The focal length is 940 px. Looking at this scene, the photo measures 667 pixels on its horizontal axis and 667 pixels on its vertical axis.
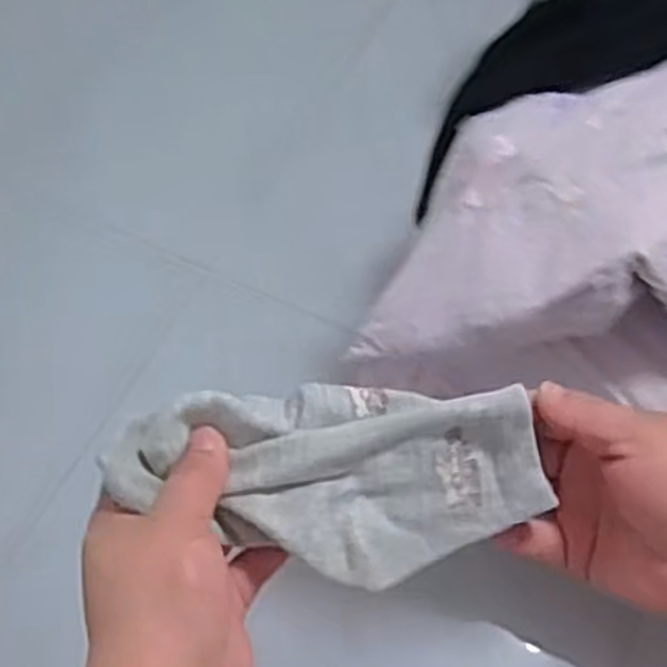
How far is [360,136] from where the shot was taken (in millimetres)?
1814

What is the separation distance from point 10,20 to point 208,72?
1.179ft

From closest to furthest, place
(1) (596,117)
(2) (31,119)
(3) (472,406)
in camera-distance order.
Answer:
1. (3) (472,406)
2. (1) (596,117)
3. (2) (31,119)

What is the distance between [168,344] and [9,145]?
450 mm

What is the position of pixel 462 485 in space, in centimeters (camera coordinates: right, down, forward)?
(5.3, 6.3, 38.3)

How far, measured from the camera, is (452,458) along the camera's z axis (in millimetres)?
381

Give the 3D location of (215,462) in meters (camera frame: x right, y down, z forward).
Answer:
(-0.047, 0.051, 0.374)

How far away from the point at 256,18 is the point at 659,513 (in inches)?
64.39

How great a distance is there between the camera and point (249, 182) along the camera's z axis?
1.79 metres

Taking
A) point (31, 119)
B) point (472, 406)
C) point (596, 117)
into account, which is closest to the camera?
point (472, 406)

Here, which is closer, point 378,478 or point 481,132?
point 378,478

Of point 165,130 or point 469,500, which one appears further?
point 165,130

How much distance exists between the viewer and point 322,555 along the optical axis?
0.38 metres

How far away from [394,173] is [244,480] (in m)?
1.46

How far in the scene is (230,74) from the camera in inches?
71.57

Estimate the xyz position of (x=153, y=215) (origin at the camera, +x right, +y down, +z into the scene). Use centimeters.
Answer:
(-33.4, -21.9, 175.9)

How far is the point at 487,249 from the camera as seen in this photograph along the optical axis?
2.723ft

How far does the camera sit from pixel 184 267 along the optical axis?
69.30 inches

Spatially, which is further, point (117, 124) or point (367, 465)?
point (117, 124)

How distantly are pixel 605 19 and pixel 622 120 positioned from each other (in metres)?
0.13

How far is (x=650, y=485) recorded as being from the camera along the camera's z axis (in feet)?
1.22

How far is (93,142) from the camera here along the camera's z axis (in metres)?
1.73

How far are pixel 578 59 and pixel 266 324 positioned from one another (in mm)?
952
